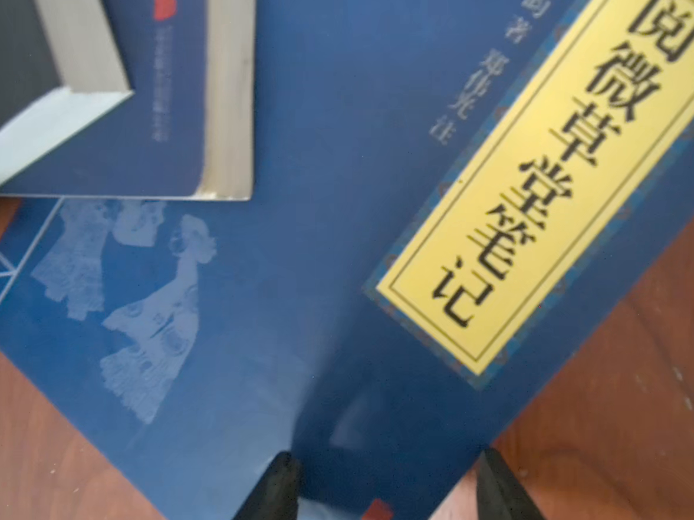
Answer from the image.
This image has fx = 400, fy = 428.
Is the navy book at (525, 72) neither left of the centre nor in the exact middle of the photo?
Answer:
yes
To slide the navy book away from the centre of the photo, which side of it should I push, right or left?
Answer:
left
